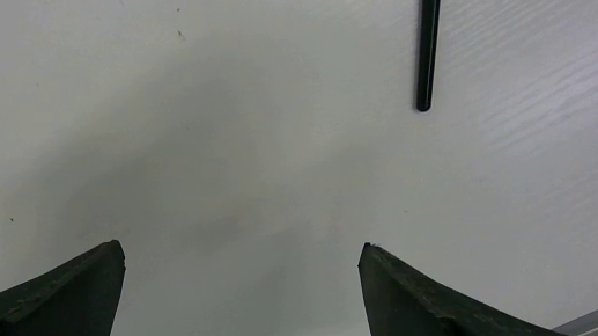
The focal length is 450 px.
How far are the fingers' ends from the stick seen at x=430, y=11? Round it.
about 0.11 m
